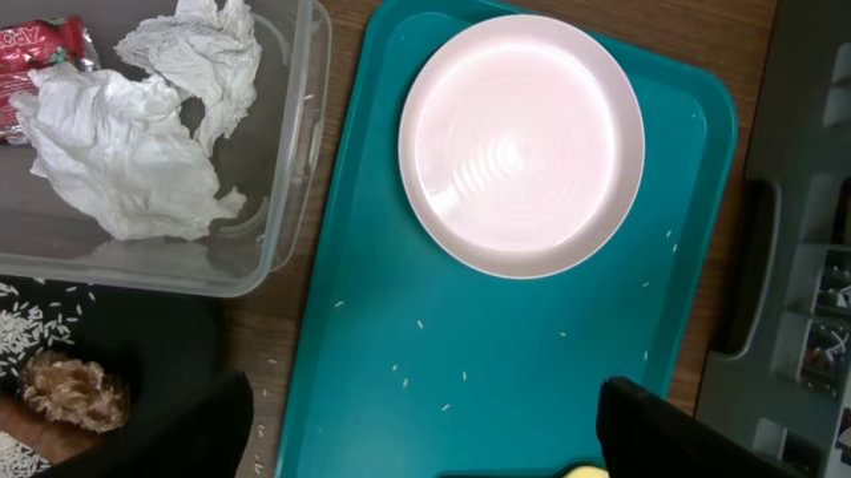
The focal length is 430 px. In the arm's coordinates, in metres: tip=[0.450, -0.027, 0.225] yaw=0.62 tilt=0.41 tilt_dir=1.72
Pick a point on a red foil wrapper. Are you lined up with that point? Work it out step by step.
Red foil wrapper: at (43, 44)
Where the gripper would land: (364, 258)
Offset right in the image ~ -0.180 m
Offset up in the image ~ 0.128 m
Image right, in the arm's axes = (cos(yaw), sin(yaw)) = (cos(0.62), sin(0.62)) = (0.814, 0.581)
Image up, in the arm's axes = (-sin(yaw), cos(yaw)) = (-0.581, 0.814)
Move = offset right * image right + offset up * image up = -0.180 * (0.814, 0.581) + 0.128 * (-0.581, 0.814) = (-0.221, 0.000) m
Target = tip + move = (0.450, -0.027) + (-0.221, 0.000) = (0.229, -0.027) m
Length of the move = sqrt((-0.221)**2 + 0.000**2) = 0.221 m
Lined up (within 0.02 m)? 0.221 >= 0.02, so no
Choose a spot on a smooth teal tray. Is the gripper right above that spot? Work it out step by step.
Smooth teal tray: at (367, 426)
Where the gripper would land: (364, 258)
Offset right in the image ~ 0.001 m
Offset up in the image ~ -0.131 m
Image right, in the arm's axes = (cos(yaw), sin(yaw)) = (cos(0.62), sin(0.62)) = (0.814, 0.581)
Image up, in the arm's axes = (-sin(yaw), cos(yaw)) = (-0.581, 0.814)
Move = offset right * image right + offset up * image up = 0.001 * (0.814, 0.581) + (-0.131) * (-0.581, 0.814) = (0.077, -0.106) m
Target = tip + move = (0.450, -0.027) + (0.077, -0.106) = (0.527, -0.133) m
Length of the move = sqrt(0.077**2 + (-0.106)**2) = 0.131 m
Lined up (within 0.02 m)? 0.131 >= 0.02, so no
